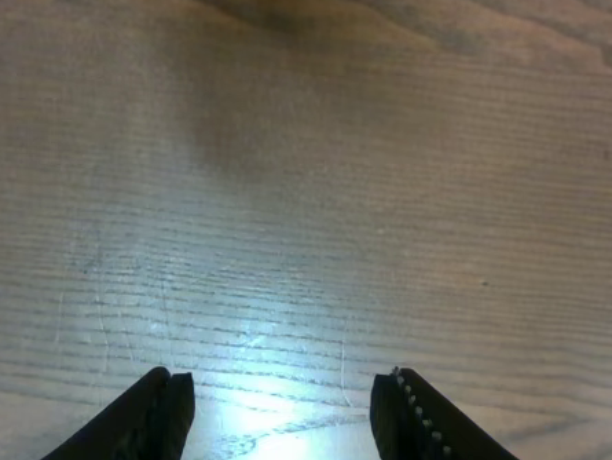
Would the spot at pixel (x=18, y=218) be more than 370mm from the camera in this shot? no
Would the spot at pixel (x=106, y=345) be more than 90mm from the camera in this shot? yes
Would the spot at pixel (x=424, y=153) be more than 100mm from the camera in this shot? yes
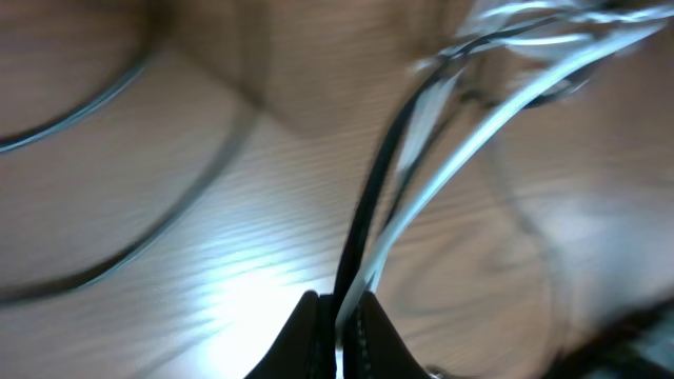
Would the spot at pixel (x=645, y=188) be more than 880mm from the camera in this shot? no
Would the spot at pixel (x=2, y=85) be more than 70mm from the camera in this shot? yes
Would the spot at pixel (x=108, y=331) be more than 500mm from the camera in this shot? no
